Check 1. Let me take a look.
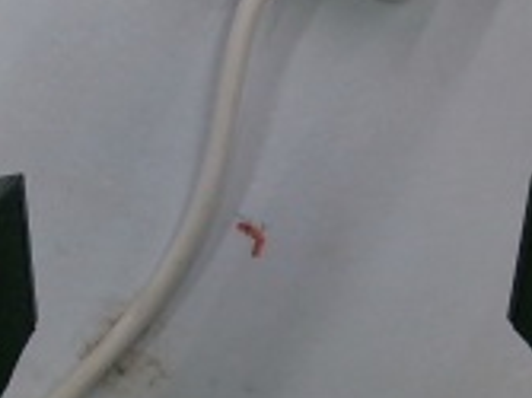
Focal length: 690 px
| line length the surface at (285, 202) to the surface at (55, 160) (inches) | 3 |
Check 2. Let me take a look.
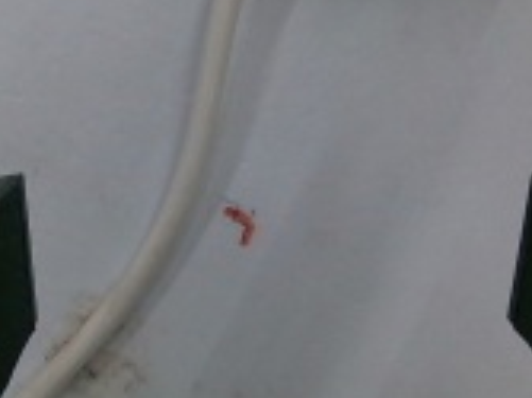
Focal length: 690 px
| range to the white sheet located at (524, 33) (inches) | 8 |
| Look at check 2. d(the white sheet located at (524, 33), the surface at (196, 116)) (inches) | 4 |
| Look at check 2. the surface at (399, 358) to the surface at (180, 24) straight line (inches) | 4 |
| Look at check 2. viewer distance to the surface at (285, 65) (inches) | 7 |
